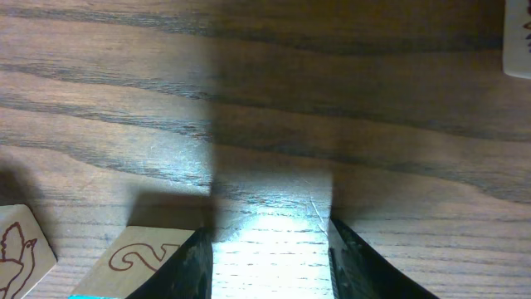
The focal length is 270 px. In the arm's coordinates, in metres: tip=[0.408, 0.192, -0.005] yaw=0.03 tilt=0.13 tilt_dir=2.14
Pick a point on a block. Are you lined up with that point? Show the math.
Block: pixel (28, 261)
Where the gripper would land: (263, 240)
Error right in the picture ≈ -0.086 m
Error up in the picture ≈ -0.007 m
Picture right, in the arm's axes = (cos(yaw), sin(yaw)) = (cos(0.03), sin(0.03)) = (1.000, 0.030)
Picture up, in the arm's axes = (-sin(yaw), cos(yaw)) = (-0.030, 1.000)
Move = error right * picture right + error up * picture up = -0.086 * (1.000, 0.030) + (-0.007) * (-0.030, 1.000) = (-0.086, -0.010) m
Goal = tip + move = (0.408, 0.192) + (-0.086, -0.010) = (0.322, 0.182) m
Distance to move = sqrt((-0.086)^2 + (-0.010)^2) = 0.087 m
Lined up (within 0.02 m)? 0.087 >= 0.02, so no
